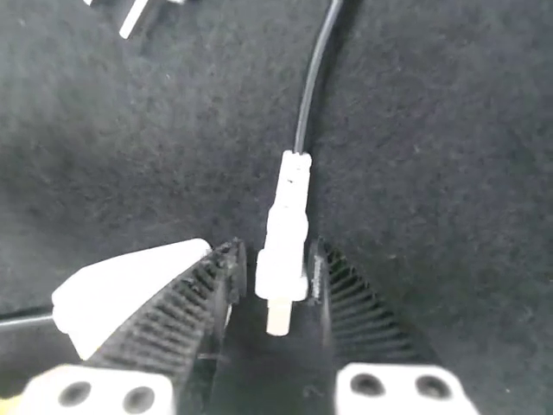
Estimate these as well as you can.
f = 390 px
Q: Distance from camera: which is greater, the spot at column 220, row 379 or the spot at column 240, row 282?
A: spot at column 220, row 379
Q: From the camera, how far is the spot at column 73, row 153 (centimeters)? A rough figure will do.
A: 12
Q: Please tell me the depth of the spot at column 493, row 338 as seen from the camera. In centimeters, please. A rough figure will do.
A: 12
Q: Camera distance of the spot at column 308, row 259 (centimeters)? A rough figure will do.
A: 12
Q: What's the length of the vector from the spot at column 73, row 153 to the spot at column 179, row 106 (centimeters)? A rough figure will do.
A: 4
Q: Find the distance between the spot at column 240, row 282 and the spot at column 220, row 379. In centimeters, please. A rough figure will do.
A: 5
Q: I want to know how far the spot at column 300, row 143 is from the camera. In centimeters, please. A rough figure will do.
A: 11
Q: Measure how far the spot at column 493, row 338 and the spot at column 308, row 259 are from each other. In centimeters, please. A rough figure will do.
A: 6
